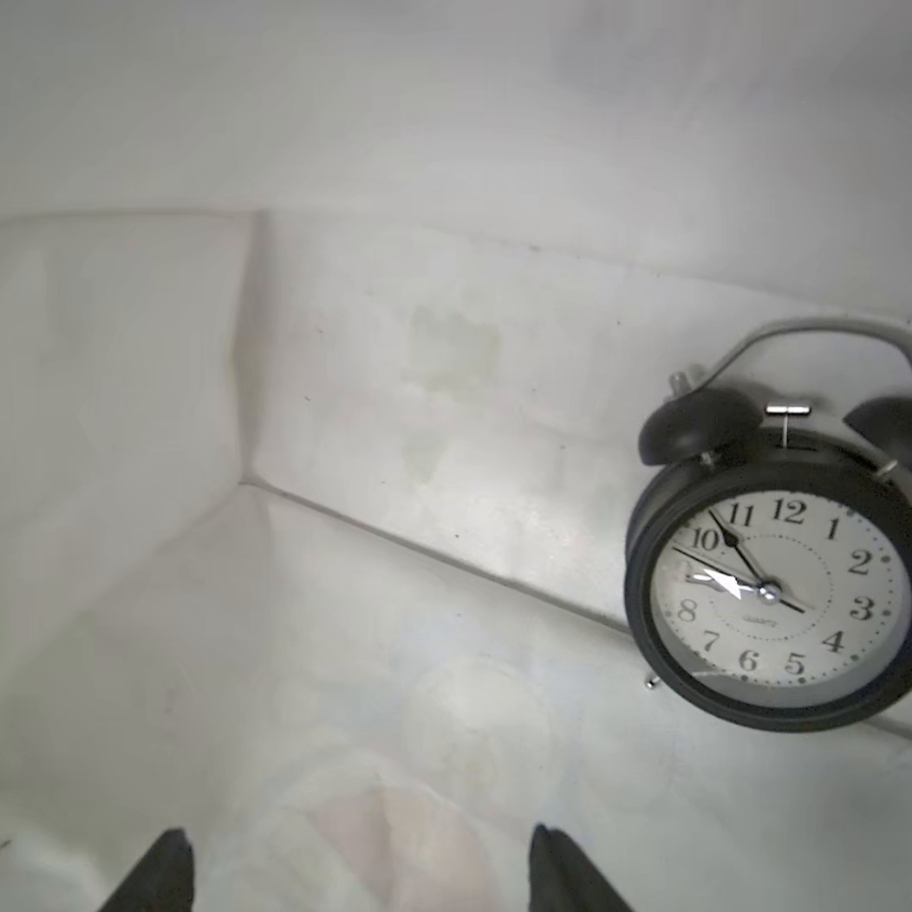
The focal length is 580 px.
From the hand's current position, the black alarm clock is to the right.
The approach-axis offset between the TCP and the black alarm clock is 9.8cm.
